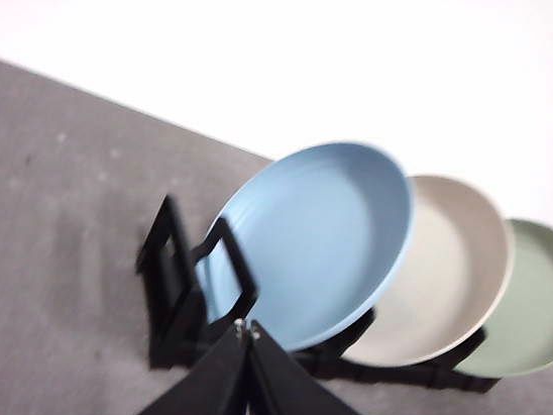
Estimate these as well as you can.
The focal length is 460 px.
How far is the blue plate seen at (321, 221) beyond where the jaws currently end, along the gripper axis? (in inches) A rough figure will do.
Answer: roughly 11 in
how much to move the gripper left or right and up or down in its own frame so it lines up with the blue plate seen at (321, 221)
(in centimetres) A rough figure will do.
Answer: right by 7 cm and down by 5 cm
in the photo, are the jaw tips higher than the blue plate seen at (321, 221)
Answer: no
